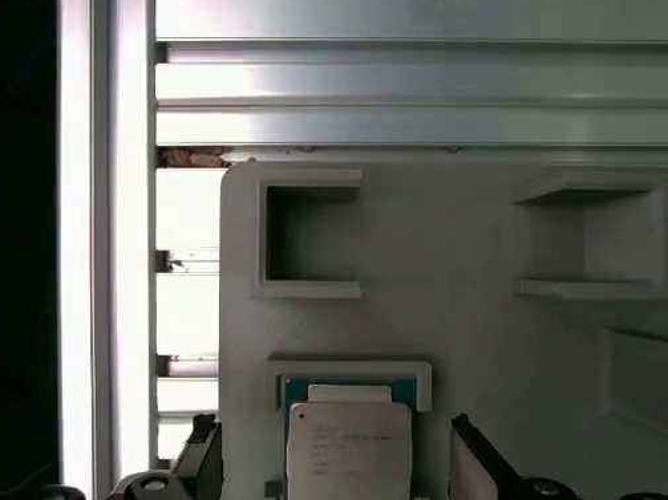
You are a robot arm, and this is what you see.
the cpu at 349,455 depth (from camera)	179 mm
camera range to pixel 242,435	190 mm
camera proximity pixel 41,130 vs pixel 452,93	pixel 452,93
